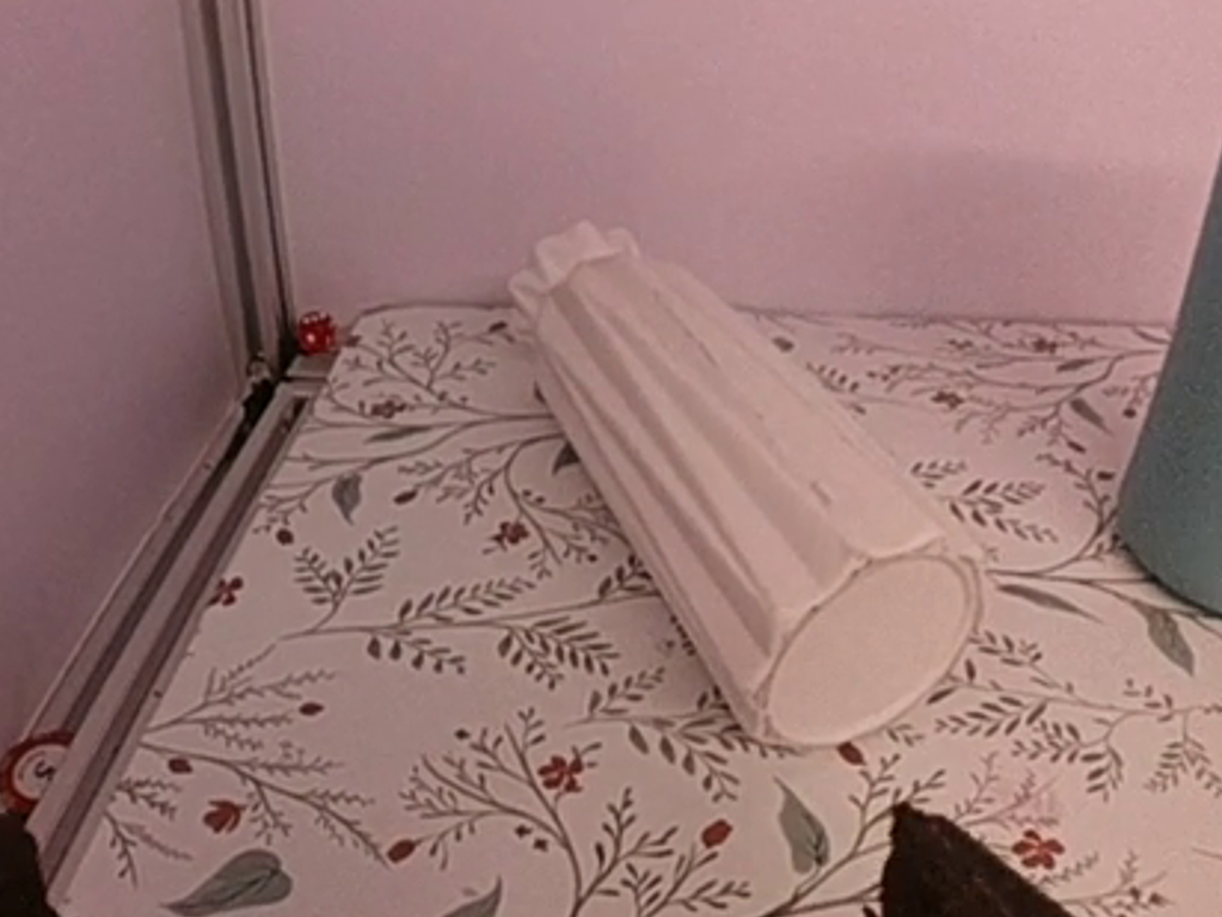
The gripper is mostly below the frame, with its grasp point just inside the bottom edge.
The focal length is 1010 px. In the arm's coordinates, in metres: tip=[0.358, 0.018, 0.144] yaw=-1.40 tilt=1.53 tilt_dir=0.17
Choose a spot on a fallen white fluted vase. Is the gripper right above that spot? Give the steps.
Fallen white fluted vase: at (740, 476)
Going straight down, the gripper lands: below the picture
Gap right in the picture: about 0.073 m
Gap up in the picture: about 0.168 m
Picture right, in the arm's axes = (cos(yaw), sin(yaw)) = (cos(-1.40), sin(-1.40)) = (0.170, -0.985)
Picture up, in the arm's axes = (-sin(yaw), cos(yaw)) = (0.985, 0.170)
Move = gap right * picture right + gap up * picture up = 0.073 * (0.170, -0.985) + 0.168 * (0.985, 0.170) = (0.178, -0.043) m
New position = tip + move = (0.358, 0.018) + (0.178, -0.043) = (0.536, -0.025) m
Length of the move = sqrt(0.178^2 + (-0.043)^2) = 0.183 m
Lined up (within 0.02 m)? 0.183 >= 0.02, so no
